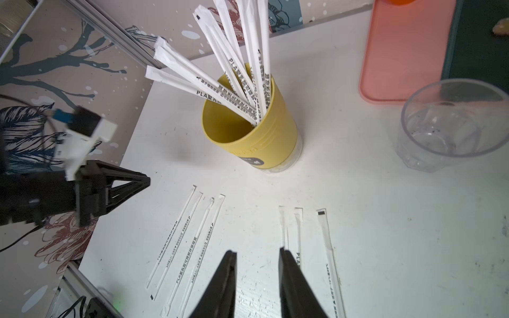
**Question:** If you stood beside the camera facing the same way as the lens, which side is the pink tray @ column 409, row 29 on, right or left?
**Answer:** right

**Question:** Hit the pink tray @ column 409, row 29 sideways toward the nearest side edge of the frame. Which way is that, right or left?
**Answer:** right

